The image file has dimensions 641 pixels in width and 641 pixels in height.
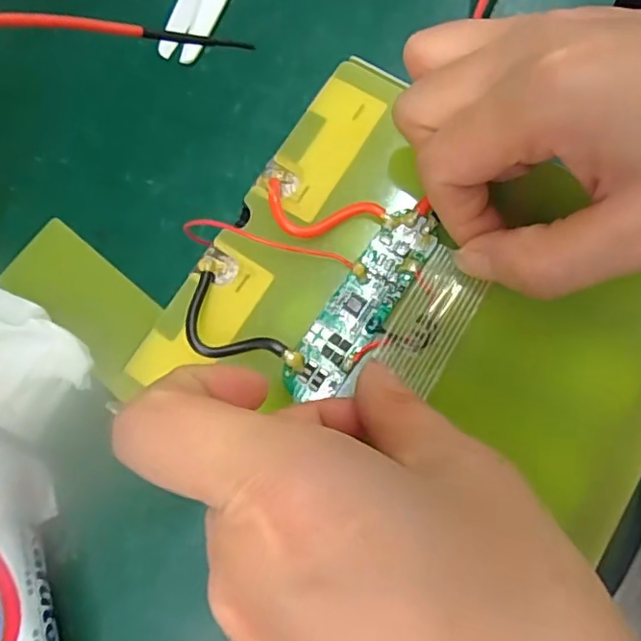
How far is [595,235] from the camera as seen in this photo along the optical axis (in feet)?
0.454

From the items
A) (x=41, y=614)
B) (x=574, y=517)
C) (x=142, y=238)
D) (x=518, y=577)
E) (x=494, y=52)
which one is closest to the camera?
(x=518, y=577)

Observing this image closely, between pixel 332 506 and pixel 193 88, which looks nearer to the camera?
pixel 332 506

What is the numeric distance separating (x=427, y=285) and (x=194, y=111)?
0.165m

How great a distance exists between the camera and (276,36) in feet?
0.897

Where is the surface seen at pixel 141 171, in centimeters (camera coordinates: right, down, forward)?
(-8.5, -7.1, 27.4)

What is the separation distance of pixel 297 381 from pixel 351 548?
79mm

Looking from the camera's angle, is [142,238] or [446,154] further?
[142,238]

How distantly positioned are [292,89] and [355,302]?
0.142 meters

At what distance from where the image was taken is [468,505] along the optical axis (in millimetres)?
109

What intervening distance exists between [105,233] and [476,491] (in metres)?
0.218

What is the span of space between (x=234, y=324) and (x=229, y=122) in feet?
0.435

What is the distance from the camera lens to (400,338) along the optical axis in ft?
0.573

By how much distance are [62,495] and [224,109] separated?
183 millimetres

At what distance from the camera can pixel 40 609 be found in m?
0.234

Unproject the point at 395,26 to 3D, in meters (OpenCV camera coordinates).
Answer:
(0.037, -0.144, 0.269)

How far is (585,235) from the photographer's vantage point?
139 mm

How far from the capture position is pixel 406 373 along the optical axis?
0.173 metres

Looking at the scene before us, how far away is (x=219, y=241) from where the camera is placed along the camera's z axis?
188 millimetres

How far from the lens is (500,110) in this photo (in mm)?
134

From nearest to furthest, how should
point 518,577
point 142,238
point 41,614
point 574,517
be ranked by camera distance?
1. point 518,577
2. point 574,517
3. point 41,614
4. point 142,238

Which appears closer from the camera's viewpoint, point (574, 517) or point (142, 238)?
point (574, 517)

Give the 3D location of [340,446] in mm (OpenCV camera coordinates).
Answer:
(4, 23, 115)
